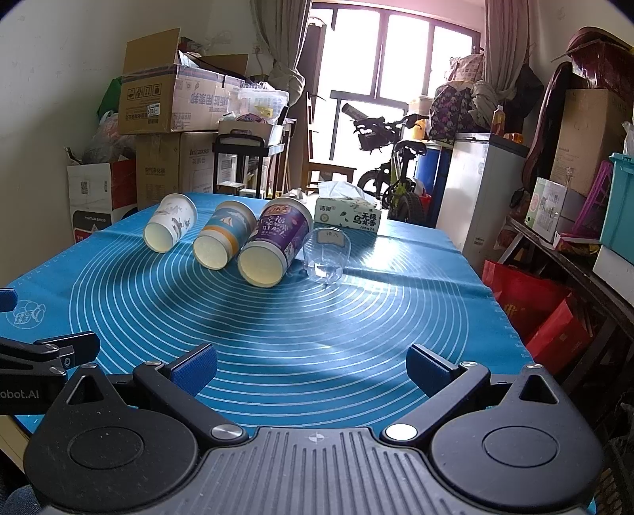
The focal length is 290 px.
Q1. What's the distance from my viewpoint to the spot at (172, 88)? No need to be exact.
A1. About 68 cm.

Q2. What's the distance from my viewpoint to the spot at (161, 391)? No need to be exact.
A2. About 7 cm.

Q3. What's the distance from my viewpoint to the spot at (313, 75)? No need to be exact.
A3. About 196 cm.

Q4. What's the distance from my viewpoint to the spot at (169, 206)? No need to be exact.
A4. About 38 cm.

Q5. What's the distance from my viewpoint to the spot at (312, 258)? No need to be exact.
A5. About 35 cm.

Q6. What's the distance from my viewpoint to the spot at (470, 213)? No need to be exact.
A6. About 133 cm.

